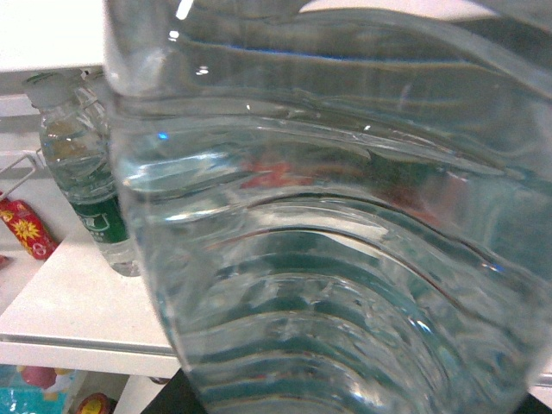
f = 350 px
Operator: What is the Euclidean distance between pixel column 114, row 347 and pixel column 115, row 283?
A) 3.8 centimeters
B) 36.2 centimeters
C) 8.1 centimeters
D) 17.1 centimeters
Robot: C
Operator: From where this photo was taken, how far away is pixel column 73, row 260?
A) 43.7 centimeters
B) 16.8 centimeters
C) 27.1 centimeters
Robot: A
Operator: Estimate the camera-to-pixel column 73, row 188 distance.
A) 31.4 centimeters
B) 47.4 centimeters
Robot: A
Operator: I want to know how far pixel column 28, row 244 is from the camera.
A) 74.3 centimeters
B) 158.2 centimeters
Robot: A
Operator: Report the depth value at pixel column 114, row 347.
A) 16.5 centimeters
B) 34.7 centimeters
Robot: B
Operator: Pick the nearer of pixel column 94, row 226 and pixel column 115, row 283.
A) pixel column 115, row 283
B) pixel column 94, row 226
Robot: B
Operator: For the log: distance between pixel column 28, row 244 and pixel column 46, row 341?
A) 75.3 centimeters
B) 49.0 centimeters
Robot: B
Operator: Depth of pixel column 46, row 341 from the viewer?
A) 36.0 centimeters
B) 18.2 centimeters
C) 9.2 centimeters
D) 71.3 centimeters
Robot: A
